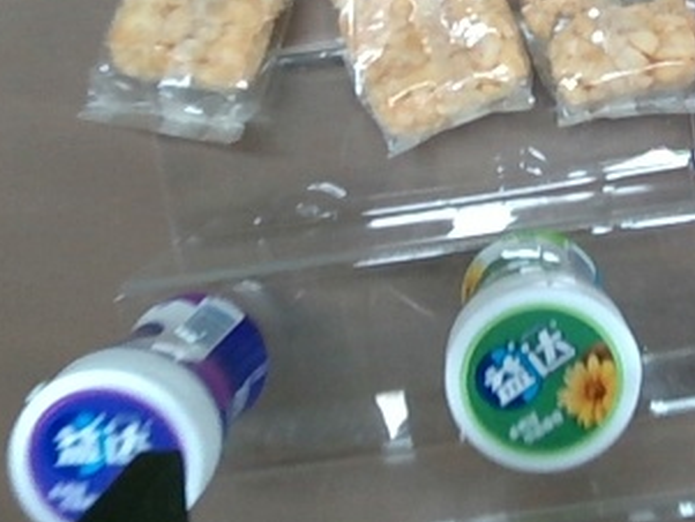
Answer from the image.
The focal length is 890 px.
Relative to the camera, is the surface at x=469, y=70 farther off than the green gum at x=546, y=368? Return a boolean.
true
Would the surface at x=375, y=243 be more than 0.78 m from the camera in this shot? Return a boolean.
false
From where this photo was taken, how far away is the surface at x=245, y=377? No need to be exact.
I'd estimate 33 cm.
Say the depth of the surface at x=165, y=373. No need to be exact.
Close to 28 cm.
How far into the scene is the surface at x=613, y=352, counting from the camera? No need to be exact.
The depth is 24 cm.
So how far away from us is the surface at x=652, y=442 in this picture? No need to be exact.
Maybe 41 cm.
